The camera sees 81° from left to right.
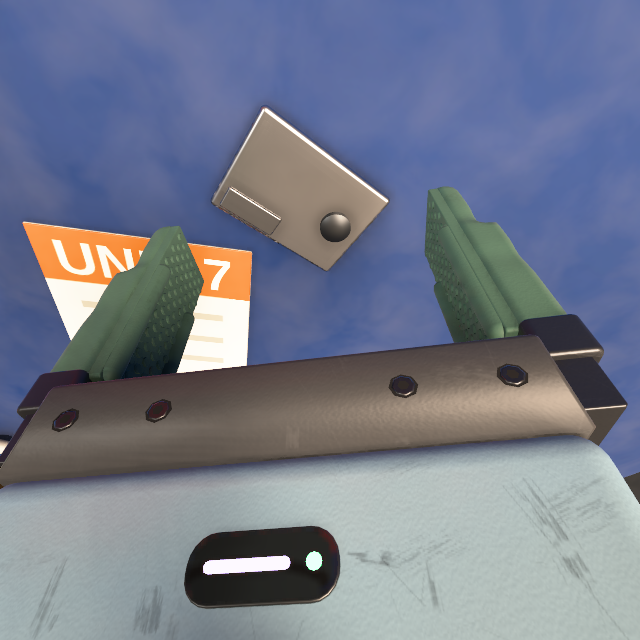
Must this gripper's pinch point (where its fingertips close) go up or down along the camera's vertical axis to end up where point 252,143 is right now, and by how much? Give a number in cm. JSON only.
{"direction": "up", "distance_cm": 4.7}

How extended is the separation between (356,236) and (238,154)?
0.234 feet

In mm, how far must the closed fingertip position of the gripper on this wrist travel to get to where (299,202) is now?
45

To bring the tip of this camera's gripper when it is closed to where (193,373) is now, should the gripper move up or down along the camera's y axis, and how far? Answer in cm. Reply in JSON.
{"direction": "down", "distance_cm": 4.3}

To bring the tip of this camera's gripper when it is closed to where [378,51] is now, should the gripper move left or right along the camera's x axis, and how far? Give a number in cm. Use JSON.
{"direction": "right", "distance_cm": 2.9}

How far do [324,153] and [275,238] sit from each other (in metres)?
0.05

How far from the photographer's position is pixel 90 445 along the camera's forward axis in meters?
0.06

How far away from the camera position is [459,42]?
0.483ft

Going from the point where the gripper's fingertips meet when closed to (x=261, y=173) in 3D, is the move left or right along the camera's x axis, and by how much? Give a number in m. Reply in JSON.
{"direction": "left", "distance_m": 0.022}

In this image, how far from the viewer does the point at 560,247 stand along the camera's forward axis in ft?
0.70

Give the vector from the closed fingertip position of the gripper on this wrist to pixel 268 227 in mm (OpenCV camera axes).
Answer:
(-21, -15, 42)

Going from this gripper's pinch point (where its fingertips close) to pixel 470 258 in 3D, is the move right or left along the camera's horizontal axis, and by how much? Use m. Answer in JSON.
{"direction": "right", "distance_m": 0.047}

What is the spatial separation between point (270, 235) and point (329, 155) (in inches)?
2.02

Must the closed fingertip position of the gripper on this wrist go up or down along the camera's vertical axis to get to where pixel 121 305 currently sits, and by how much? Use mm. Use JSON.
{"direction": "down", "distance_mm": 28}

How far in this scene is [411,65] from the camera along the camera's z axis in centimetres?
15.2

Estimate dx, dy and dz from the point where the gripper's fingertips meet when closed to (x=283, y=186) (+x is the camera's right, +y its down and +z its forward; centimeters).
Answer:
(-1.2, -3.2, 3.0)

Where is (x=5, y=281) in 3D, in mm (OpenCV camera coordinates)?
(-189, -23, 222)

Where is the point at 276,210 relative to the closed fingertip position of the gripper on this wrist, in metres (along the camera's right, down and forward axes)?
(-0.017, -0.023, 0.039)

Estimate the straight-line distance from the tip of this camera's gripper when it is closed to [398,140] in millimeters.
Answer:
69

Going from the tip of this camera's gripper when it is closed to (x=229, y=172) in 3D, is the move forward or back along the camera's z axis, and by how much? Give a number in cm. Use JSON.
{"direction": "forward", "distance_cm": 2.6}
